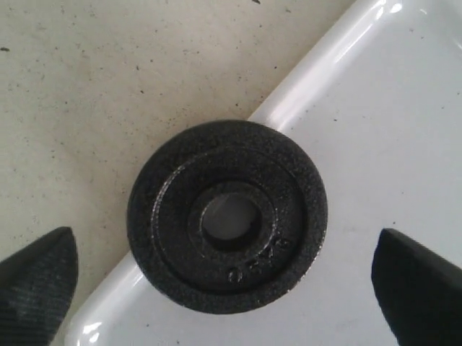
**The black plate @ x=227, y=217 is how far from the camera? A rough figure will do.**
Approximately 7in.

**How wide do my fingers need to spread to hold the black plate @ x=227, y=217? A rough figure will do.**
About 3in, judging by the image.

